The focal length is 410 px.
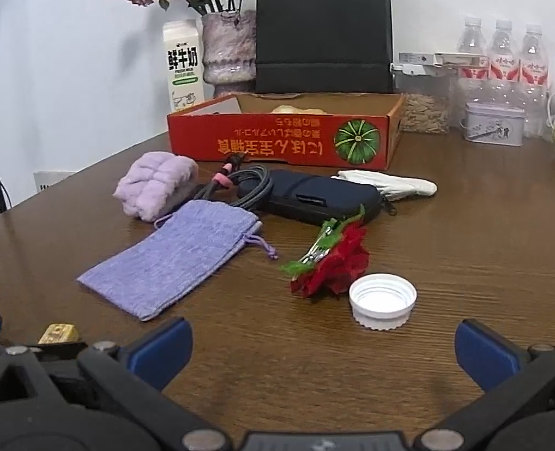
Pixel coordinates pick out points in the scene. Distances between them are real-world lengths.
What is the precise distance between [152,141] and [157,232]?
45.6cm

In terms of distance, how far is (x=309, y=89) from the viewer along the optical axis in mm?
721

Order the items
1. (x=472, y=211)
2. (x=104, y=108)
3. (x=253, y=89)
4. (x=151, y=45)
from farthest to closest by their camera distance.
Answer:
(x=104, y=108), (x=151, y=45), (x=253, y=89), (x=472, y=211)

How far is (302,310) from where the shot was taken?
0.845ft

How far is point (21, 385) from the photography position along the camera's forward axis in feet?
0.242

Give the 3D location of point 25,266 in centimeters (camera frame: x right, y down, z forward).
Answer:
(-24.7, 3.9, 33.7)

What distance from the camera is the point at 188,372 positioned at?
21.3 cm

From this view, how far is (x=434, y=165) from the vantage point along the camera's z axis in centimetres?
50.9

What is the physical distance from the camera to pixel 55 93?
1115mm

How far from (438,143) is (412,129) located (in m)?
0.085

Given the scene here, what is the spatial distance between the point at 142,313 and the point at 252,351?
8.3cm

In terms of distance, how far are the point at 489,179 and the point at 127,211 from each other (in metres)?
0.425

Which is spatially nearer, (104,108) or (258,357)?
(258,357)

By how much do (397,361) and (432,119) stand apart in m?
0.569

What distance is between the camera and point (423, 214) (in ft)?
1.226

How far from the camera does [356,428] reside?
6.69 inches

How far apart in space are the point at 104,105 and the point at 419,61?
86.5 cm

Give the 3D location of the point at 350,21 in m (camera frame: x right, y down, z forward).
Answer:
(0.121, -0.359, 0.640)

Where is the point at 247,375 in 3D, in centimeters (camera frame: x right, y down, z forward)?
(-1.7, 8.1, 20.9)

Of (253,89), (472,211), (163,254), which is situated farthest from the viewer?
(253,89)

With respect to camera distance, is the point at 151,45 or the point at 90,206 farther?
the point at 151,45

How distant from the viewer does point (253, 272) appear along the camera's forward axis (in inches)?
11.94

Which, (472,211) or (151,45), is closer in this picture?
(472,211)
